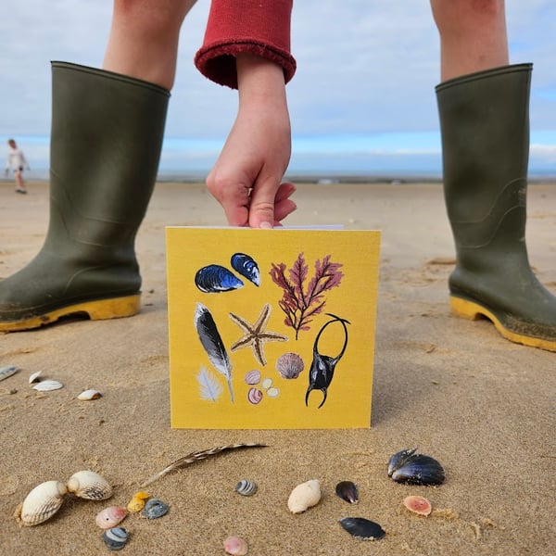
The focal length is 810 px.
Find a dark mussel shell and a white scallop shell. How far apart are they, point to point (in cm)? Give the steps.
Dark mussel shell: at (415, 468), depth ≈ 53.8 cm
White scallop shell: at (42, 503), depth ≈ 49.4 cm
Offset in the image plane ≈ 23.5 cm
Depth offset = 53.8 - 49.4 = 4.4 cm
Straight-line distance = sqrt(offset in the image plane^2 + depth offset^2) = sqrt(23.5^2 + 4.4^2) = 23.9 cm
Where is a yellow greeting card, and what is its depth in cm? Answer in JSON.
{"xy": [271, 327], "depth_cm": 58.8}
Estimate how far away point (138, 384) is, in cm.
68.0
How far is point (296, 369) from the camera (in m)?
0.594
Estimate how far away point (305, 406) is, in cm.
59.8
